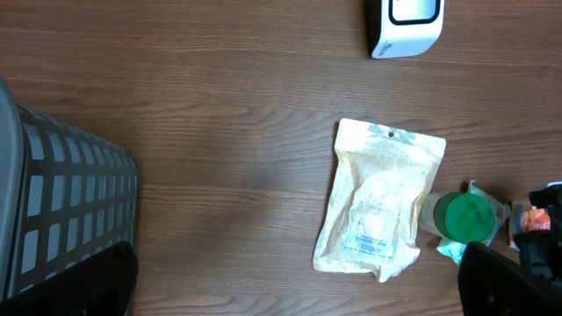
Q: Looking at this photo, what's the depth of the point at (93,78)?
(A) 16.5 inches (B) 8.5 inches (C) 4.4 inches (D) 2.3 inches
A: (A)
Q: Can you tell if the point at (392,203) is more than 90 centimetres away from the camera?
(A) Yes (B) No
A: (B)
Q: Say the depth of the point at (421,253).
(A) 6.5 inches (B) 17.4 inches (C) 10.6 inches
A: (B)
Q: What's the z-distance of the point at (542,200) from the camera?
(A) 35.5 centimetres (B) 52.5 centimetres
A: (A)
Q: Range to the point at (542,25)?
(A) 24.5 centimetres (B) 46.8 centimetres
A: (B)
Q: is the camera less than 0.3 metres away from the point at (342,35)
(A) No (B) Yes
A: (A)
